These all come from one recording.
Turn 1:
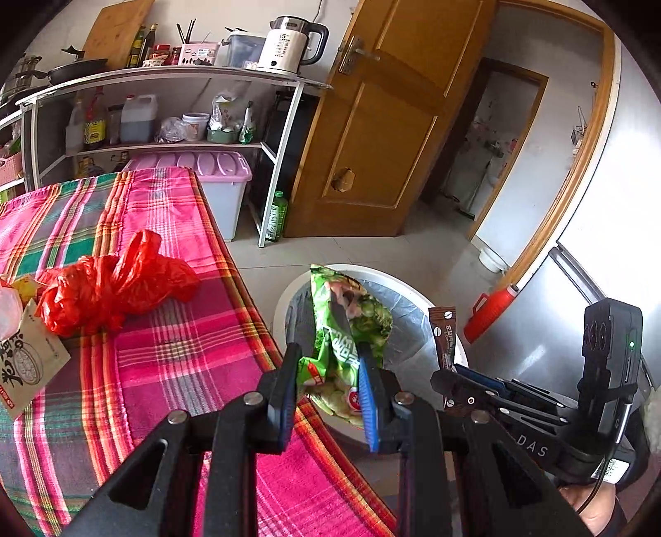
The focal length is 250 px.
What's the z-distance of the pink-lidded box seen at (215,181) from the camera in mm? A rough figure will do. 803 mm
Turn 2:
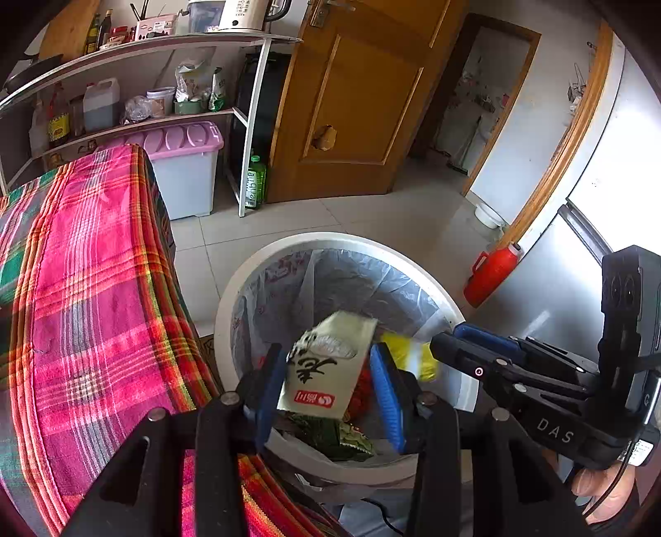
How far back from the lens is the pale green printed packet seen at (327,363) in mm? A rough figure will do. 115 mm
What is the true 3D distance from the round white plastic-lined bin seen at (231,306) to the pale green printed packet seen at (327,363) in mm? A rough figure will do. 101 mm
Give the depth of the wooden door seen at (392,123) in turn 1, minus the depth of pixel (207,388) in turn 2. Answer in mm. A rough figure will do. 876 mm
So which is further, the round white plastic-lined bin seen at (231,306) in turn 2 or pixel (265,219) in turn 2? pixel (265,219) in turn 2
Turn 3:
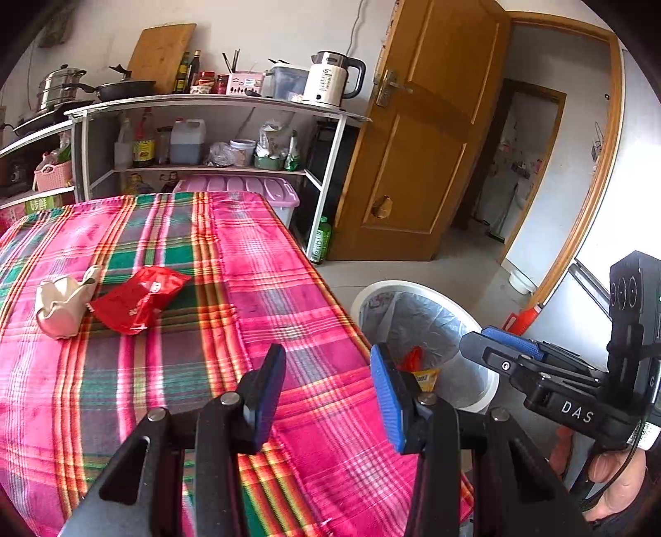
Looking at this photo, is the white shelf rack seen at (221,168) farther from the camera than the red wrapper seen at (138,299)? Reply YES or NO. YES
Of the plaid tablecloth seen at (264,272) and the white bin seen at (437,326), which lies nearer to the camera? the plaid tablecloth
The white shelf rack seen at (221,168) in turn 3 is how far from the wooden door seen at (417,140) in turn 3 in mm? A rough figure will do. 924 mm
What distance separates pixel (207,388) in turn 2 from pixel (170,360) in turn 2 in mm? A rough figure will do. 24 mm
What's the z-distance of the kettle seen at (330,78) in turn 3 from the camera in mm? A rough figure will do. 676 mm
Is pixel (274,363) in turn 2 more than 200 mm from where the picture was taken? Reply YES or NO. NO
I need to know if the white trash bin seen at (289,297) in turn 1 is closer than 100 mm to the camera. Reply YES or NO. NO
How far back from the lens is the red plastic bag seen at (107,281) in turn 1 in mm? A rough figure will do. 111 mm
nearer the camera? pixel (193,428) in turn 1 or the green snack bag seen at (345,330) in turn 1 pixel (193,428) in turn 1
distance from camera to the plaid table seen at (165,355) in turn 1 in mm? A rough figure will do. 137 mm
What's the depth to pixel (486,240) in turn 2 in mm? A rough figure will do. 1580 mm
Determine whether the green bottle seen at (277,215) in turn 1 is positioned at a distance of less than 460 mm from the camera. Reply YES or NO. NO
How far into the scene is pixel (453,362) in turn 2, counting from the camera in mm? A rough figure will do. 132 mm
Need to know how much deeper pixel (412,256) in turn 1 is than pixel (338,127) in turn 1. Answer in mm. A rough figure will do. 597 mm
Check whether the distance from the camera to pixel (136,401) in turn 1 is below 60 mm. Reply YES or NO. NO
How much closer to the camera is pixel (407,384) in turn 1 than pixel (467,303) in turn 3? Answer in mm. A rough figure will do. 1015 mm
